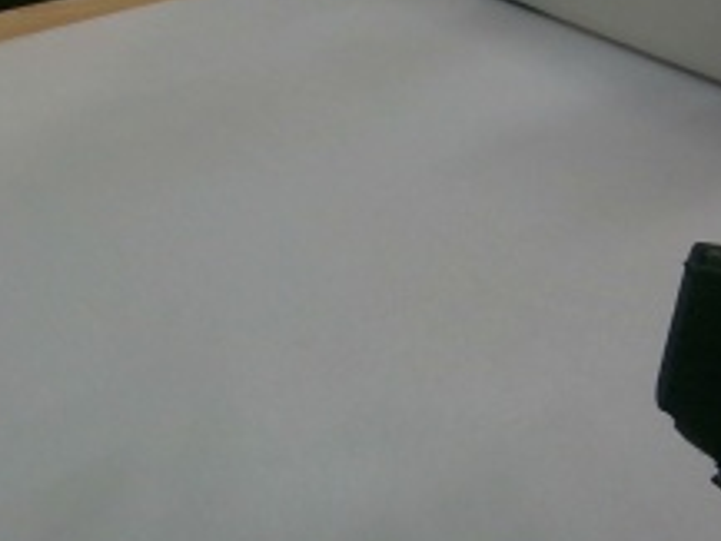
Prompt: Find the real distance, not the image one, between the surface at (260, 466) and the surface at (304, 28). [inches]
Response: 11.9 in

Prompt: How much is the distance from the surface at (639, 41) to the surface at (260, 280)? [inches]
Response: 11.2 in

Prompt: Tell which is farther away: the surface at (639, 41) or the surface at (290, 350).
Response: The surface at (639, 41)

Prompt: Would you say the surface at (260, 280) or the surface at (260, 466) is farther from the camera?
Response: The surface at (260, 280)

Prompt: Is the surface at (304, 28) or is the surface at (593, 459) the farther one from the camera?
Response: The surface at (304, 28)

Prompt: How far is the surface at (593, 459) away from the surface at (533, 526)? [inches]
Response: 1.2 in

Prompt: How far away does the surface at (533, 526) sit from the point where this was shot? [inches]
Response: 7.7 in

